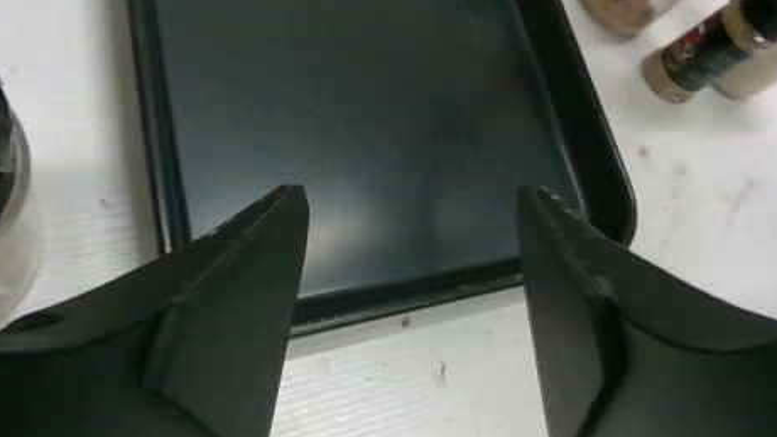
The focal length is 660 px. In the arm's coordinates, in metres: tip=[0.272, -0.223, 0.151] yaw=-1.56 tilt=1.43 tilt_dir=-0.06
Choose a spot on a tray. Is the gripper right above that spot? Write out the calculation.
Tray: at (350, 29)
Spot straight below the gripper: (247, 331)
Gap right in the image ≈ 0.031 m
Gap up in the image ≈ 0.156 m
Image right, in the arm's axes = (cos(yaw), sin(yaw)) = (cos(-1.56), sin(-1.56)) = (0.011, -1.000)
Image up, in the arm's axes = (-sin(yaw), cos(yaw)) = (1.000, 0.011)
Move = gap right × image right + gap up × image up = 0.031 × (0.011, -1.000) + 0.156 × (1.000, 0.011) = (0.156, -0.029) m
Target = tip + move = (0.272, -0.223) + (0.156, -0.029) = (0.428, -0.252) m
Distance to move = √(0.156² + (-0.029)²) = 0.159 m
Lined up (within 0.02 m)? 0.159 ≥ 0.02, so no
